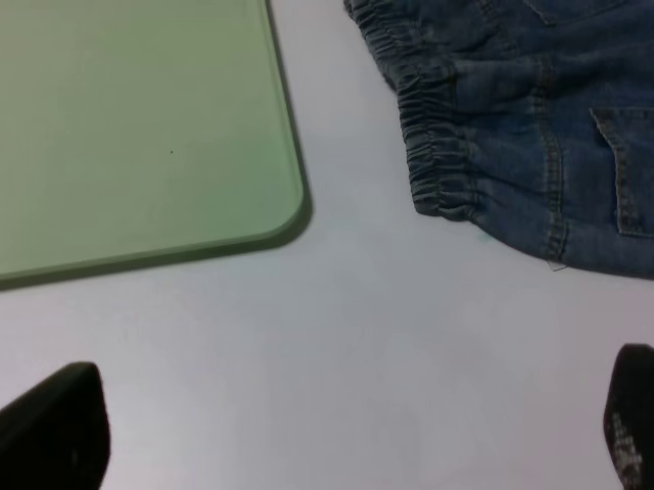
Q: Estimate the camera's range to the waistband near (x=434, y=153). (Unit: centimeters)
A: 38.0 centimeters
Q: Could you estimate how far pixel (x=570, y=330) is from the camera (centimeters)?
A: 32.7 centimeters
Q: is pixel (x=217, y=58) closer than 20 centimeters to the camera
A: no
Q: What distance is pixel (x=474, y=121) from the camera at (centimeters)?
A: 39.4 centimeters
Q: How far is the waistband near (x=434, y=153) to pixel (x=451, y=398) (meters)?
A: 0.151 meters
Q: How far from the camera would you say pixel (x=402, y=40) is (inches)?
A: 16.3 inches
